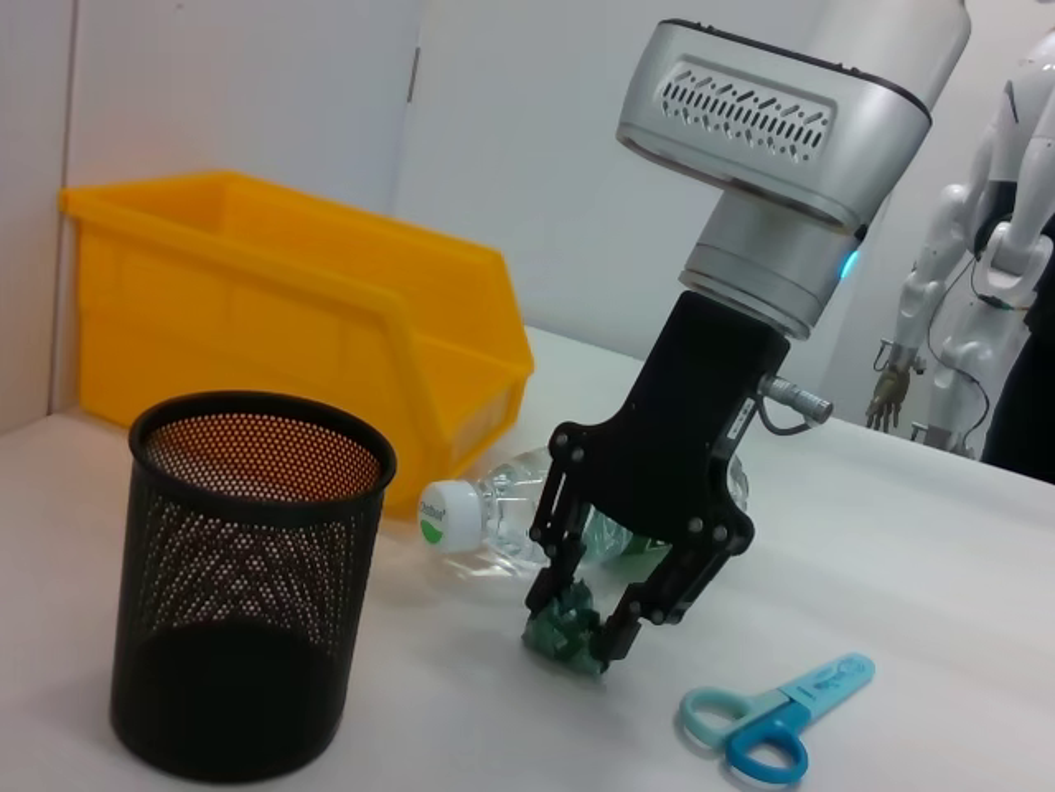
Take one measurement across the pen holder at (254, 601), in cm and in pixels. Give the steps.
Actual size: about 7.5 cm
Edge pixels: (123, 579), (363, 597)
Apparent size = sqrt((363 - 123)^2 + (597 - 579)^2) = 241 px
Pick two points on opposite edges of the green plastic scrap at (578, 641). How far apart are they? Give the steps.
Actual size: about 3.5 cm
Edge pixels: (549, 606), (603, 672)
Apparent size = sqrt((603 - 549)^2 + (672 - 606)^2) = 85 px
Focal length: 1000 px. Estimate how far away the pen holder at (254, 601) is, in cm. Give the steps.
Distance = focal length * actual size / apparent size = 1000 * 7.5 / 241 = 31.1 cm
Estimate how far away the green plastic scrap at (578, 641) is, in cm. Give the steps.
Distance = focal length * actual size / apparent size = 1000 * 3.5 / 85 = 41.2 cm
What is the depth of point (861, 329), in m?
2.479
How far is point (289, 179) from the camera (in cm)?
71.3
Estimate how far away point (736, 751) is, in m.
0.382
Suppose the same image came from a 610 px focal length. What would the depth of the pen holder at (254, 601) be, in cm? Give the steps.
Distance = focal length * actual size / apparent size = 610 * 7.5 / 241 = 19.0 cm
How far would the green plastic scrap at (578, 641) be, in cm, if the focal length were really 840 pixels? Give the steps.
Distance = focal length * actual size / apparent size = 840 * 3.5 / 85 = 34.6 cm
